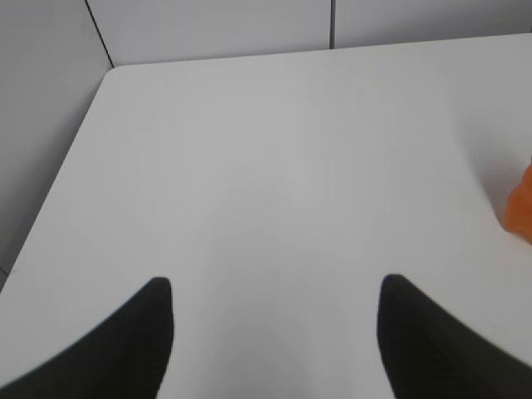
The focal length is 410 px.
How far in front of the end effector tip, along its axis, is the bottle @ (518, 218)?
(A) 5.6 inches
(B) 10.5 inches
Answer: B
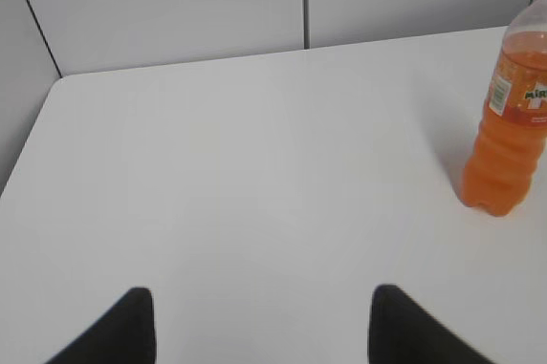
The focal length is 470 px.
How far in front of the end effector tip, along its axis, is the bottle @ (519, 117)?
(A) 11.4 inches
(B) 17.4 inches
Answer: A
